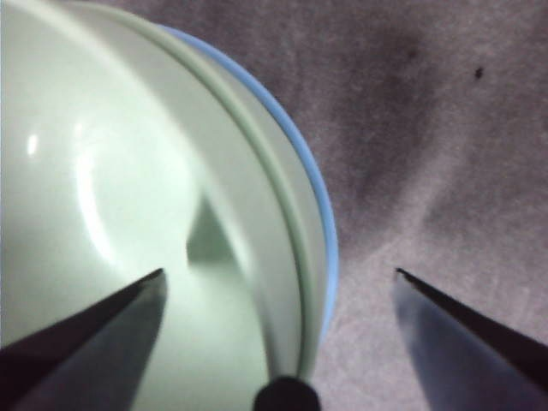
The scene depth at the spot at (75, 128) is 5.7 in.
Seen from the camera, the spot at (468, 181) lies at a depth of 5.8 in.
Taking the spot at (62, 43) as the reference, the spot at (508, 224) is farther away by 1.2 in.
Relative to the camera, the spot at (271, 148) sits at a depth of 3.8 in.
Of the spot at (30, 75) and the spot at (2, 304), the one sitting further away is the spot at (2, 304).
A string stretched from the spot at (75, 128) to the spot at (508, 224) would measure 6.5 in.
